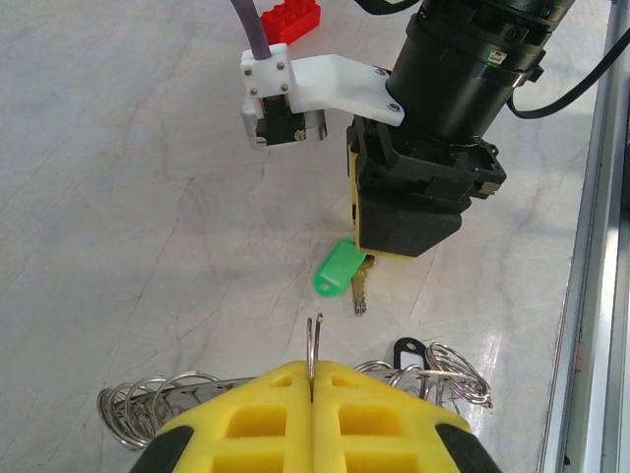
what depth is the spot at pixel (201, 47) at
I need it in m. Reply in plain English.
Maybe 0.372 m.
How far into the scene is the spot at pixel (595, 311), counting from the camera, in m? Reply in plain English.
It's about 0.262 m away.
Depth-wise, the spot at pixel (180, 410) or the spot at pixel (254, 420): which comes first? Reply in plain English.
The nearer one is the spot at pixel (254, 420).
What is the depth value of the spot at pixel (208, 76), in m? Reply in plain English.
Somewhere near 0.352 m.
If I'm looking through this camera, how far away is the spot at pixel (90, 111), in m? Reply in plain English.
Roughly 0.321 m from the viewpoint.
